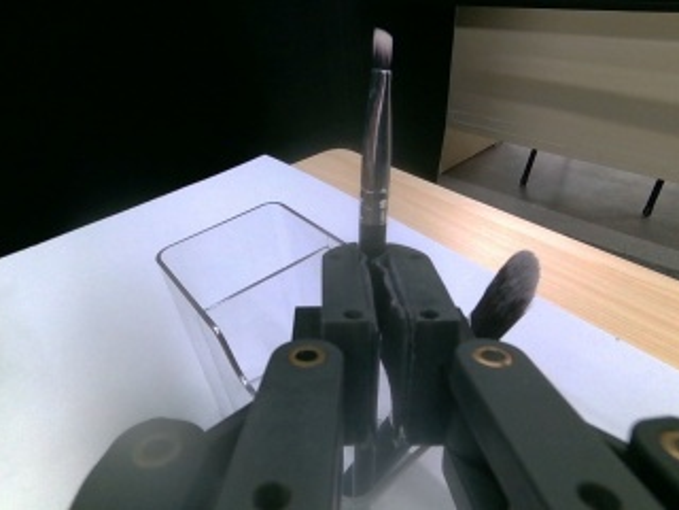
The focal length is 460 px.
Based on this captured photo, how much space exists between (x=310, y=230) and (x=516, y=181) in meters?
1.783

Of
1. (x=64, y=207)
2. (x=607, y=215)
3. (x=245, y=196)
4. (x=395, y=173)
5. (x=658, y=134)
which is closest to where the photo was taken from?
(x=245, y=196)

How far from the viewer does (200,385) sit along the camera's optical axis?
258 mm

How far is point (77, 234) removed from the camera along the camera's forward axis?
0.421 m

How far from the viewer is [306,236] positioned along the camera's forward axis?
204 mm

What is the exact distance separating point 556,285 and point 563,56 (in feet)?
3.838

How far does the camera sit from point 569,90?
4.202 feet

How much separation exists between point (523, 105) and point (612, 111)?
254 millimetres

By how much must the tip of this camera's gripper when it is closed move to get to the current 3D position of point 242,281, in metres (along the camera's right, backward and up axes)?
(-0.053, -0.107, -0.006)

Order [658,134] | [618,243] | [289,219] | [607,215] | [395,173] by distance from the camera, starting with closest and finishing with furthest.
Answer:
[289,219] → [395,173] → [658,134] → [618,243] → [607,215]

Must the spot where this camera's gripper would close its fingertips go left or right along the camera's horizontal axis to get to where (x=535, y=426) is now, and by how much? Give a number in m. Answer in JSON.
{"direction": "right", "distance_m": 0.017}

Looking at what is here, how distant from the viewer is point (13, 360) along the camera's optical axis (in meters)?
0.291

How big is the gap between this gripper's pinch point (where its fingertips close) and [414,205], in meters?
0.339

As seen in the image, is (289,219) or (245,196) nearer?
(289,219)

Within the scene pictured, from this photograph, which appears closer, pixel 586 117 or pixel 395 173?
pixel 395 173

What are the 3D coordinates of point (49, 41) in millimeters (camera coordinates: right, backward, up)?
(-374, -582, 276)

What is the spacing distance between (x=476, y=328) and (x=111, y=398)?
23.2cm

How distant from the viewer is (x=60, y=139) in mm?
632

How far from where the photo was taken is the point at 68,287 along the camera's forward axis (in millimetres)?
351

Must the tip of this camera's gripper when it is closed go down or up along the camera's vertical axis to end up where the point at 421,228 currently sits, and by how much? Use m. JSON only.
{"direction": "up", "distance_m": 0.030}

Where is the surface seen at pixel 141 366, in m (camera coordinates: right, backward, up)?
(-0.120, -0.276, -0.067)

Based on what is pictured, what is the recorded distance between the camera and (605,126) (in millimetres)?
1255

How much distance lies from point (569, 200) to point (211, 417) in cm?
170.3

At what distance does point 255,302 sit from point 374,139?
4.27 inches

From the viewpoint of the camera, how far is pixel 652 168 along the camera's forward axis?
1.215 m

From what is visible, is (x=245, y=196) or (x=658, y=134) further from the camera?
(x=658, y=134)

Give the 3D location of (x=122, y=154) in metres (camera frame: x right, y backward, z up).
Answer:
(-0.333, -0.696, 0.154)
